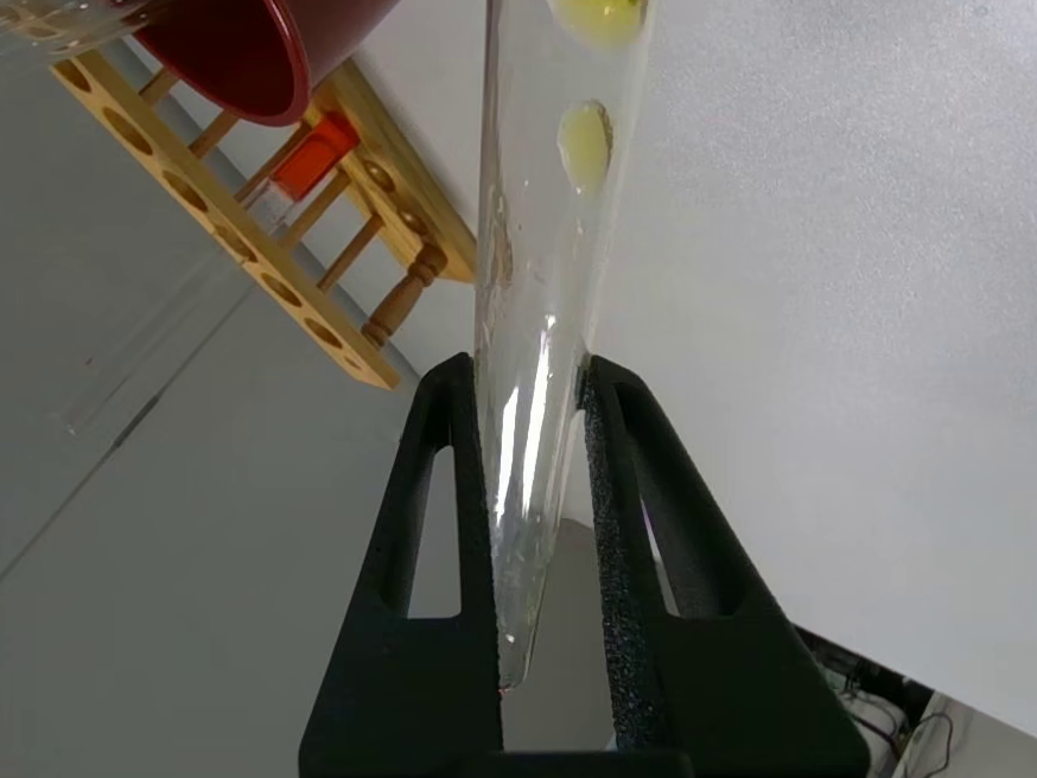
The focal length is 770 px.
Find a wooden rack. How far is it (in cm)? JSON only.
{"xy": [385, 178], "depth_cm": 37.3}
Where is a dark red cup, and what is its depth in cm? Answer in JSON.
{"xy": [247, 42], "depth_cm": 20.5}
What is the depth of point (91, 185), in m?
0.479
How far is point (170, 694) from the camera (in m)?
0.599
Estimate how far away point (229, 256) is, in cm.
54.9
